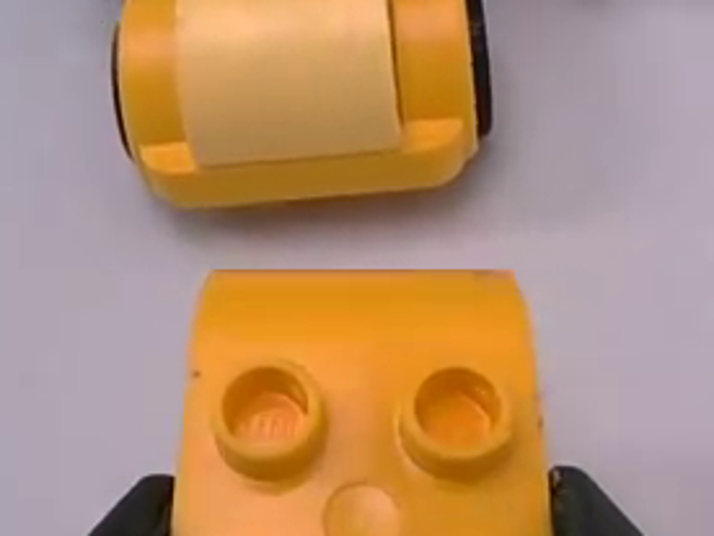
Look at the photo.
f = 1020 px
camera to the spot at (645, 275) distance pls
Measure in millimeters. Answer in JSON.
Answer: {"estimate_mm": 160}
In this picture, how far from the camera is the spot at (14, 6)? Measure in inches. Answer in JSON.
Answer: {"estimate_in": 8.4}
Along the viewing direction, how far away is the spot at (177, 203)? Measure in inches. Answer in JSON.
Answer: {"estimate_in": 6.5}
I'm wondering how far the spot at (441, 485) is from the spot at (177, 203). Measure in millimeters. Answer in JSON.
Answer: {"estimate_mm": 90}
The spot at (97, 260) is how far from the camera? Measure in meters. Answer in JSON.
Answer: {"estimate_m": 0.174}
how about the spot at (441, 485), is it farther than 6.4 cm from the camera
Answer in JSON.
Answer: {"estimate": true}
